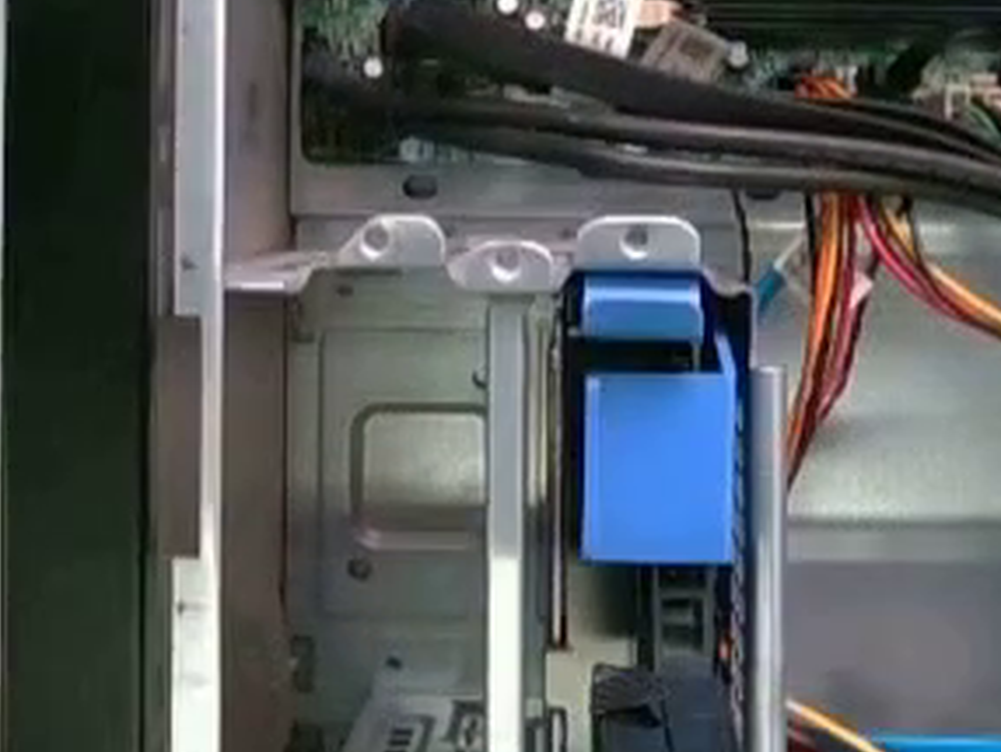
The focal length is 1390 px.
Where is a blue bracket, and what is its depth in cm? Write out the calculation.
Pixel: (659, 445)
Opposite edges: (658, 278), (658, 564)
Size in pixels = 564 − 278 = 286 px
Real size ≈ 4.0 cm
Distance = focal length × real size / size in pixels = 1390 × 4.0 / 286 = 19.4 cm
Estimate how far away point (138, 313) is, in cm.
17.5
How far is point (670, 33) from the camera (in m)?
0.273
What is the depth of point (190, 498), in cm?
18.1
